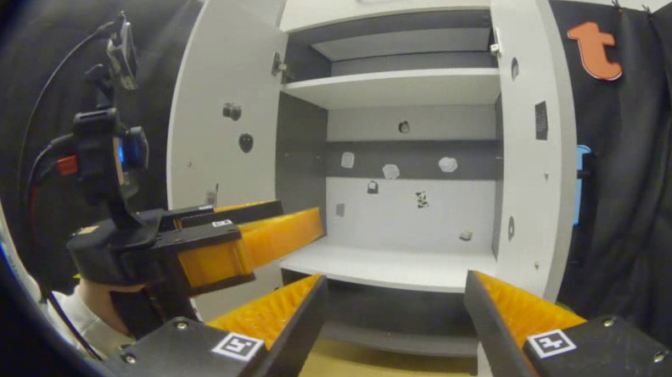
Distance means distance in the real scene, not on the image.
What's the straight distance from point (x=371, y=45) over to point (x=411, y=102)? roughly 8.6 inches
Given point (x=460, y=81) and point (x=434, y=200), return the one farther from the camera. point (x=434, y=200)
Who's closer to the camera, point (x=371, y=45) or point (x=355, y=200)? point (x=371, y=45)
